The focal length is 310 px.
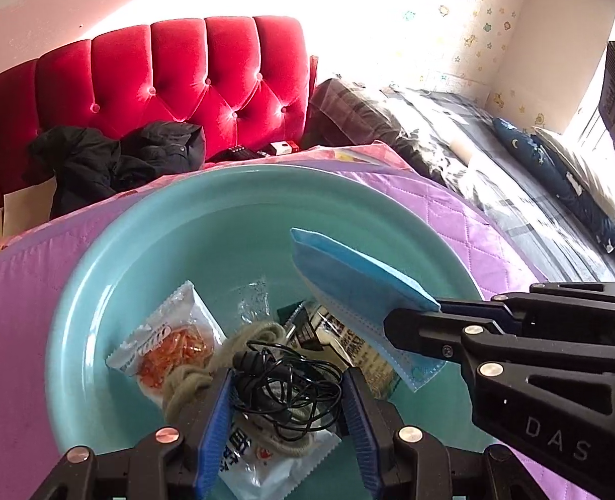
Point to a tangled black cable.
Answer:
(286,386)

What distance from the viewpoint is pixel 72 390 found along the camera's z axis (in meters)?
0.110

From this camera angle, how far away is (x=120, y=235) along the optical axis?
0.172 meters

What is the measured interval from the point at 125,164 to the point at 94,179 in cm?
10.3

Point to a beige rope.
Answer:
(190,386)

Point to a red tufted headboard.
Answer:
(190, 80)

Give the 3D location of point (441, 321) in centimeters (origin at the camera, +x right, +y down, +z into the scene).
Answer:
(5.4, 2.6, 11.2)

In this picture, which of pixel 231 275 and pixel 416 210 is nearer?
pixel 231 275

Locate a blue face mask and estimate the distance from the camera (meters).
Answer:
[352,285], 0.143 meters

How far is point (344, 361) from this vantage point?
18.0cm

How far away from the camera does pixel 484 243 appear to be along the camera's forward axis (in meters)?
0.363

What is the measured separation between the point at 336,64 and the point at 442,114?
54.5cm

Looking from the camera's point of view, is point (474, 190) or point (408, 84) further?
point (408, 84)

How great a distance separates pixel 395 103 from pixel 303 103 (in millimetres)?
391

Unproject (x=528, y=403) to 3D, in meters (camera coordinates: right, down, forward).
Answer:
(0.054, 0.034, 0.053)

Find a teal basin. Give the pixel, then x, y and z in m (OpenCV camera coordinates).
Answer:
(171,230), at (-0.096, -0.016, 0.205)

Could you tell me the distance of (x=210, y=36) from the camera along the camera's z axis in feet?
2.534

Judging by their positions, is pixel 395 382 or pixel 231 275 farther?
pixel 231 275

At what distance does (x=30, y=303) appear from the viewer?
8.07 inches

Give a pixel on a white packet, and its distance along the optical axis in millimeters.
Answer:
[276,472], 138 millimeters

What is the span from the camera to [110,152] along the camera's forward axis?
66.1 cm

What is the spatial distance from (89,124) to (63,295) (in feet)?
2.791

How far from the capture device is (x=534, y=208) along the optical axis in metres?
0.997
